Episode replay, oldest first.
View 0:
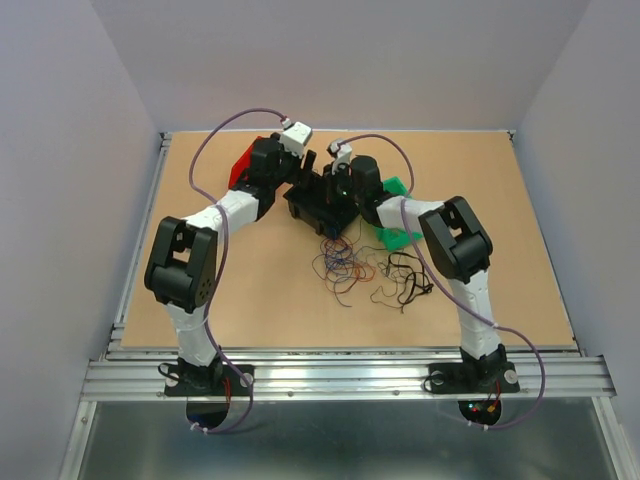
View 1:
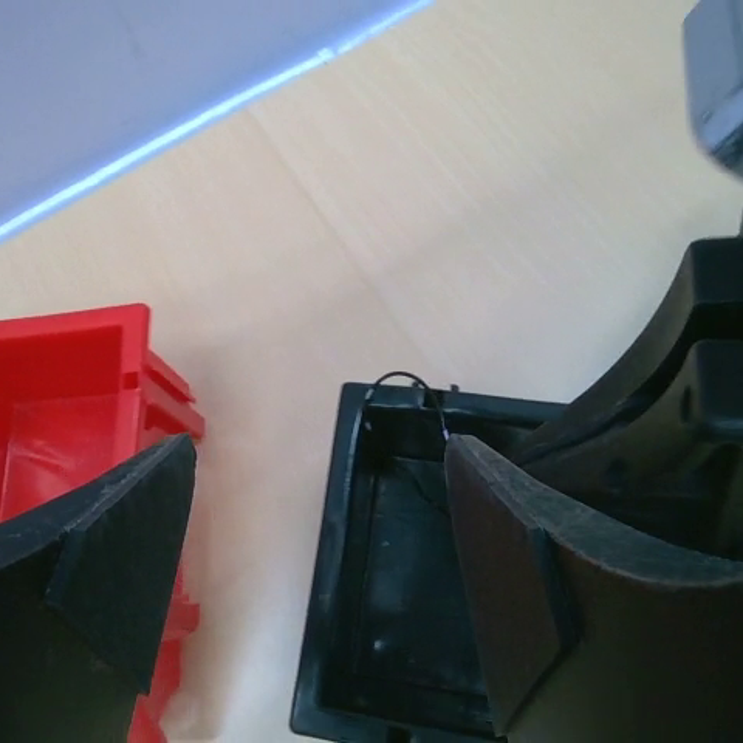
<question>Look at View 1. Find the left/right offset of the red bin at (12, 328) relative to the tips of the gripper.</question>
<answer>Left by 132 mm.</answer>
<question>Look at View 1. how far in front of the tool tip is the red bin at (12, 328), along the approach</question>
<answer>95 mm.</answer>
